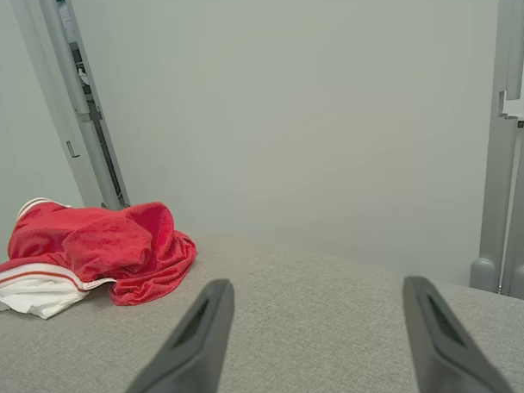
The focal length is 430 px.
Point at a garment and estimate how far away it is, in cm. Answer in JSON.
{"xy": [82, 250], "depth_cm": 44.9}
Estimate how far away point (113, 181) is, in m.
1.246
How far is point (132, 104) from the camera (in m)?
1.092
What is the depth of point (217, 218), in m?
1.086
